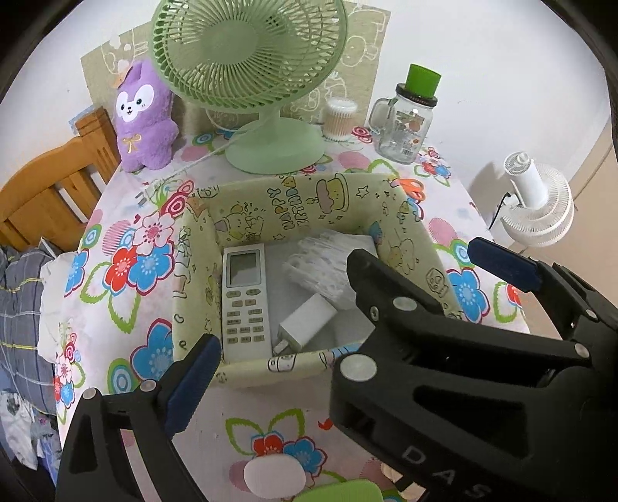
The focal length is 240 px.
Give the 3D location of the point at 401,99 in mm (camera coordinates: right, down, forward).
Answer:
(145, -277, 292)

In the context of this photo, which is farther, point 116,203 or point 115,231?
point 116,203

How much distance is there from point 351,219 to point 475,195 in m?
0.758

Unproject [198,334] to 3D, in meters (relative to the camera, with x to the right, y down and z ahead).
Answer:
(-0.078, 0.044, 0.146)

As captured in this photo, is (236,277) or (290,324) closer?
(290,324)

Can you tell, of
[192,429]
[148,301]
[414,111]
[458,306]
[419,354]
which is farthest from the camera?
[414,111]

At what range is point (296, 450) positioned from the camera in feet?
0.576

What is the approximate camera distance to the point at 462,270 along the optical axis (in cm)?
28.7

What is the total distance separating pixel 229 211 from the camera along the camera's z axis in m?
0.210

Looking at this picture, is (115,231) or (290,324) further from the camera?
(115,231)

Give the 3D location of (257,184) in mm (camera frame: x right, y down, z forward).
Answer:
(-47, -74, 193)

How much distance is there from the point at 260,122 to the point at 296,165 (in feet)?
0.316

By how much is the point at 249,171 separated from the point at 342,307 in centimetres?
26.3

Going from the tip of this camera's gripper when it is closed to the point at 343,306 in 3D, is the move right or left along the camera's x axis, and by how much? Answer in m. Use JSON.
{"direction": "right", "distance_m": 0.028}

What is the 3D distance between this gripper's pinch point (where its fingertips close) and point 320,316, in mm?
67

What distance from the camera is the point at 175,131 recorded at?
318 mm

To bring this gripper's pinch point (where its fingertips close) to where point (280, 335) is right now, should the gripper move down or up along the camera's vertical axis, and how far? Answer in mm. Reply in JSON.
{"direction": "down", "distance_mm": 21}

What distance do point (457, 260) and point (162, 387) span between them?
351 millimetres

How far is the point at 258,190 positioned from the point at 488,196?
919 millimetres

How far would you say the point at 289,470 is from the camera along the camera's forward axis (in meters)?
0.153

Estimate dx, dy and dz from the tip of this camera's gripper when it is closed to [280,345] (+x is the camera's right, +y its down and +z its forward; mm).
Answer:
(-26, 29, 62)

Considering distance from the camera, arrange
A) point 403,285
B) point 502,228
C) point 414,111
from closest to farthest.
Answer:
1. point 403,285
2. point 414,111
3. point 502,228

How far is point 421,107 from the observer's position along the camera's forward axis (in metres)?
0.284

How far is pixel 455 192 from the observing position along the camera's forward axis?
0.371 m

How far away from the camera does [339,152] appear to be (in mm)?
385

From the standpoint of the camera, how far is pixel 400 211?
205mm

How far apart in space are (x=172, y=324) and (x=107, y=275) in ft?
0.747
